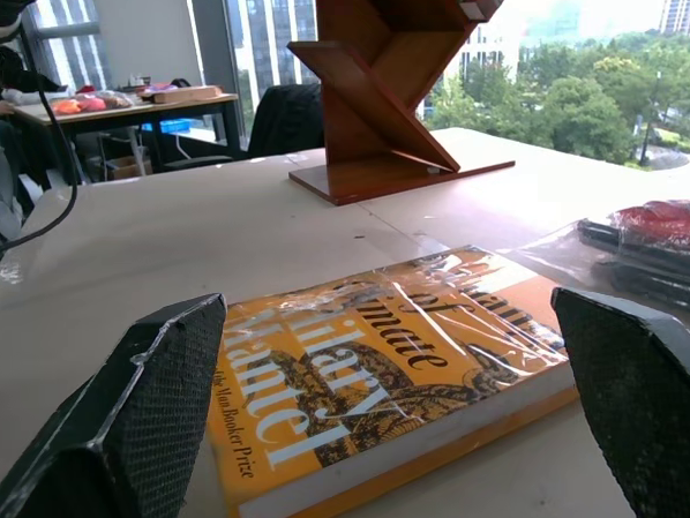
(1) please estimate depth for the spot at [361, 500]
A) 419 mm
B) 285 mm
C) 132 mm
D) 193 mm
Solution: D
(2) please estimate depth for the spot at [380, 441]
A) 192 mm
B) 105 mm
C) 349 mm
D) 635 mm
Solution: A
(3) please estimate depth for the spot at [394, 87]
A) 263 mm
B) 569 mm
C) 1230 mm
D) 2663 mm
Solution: B
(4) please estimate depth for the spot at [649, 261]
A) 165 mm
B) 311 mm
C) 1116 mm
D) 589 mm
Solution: B
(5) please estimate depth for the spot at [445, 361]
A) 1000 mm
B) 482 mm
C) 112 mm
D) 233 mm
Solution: D
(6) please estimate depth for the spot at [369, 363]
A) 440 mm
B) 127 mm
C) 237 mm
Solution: C
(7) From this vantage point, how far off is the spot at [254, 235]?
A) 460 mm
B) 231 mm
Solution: A
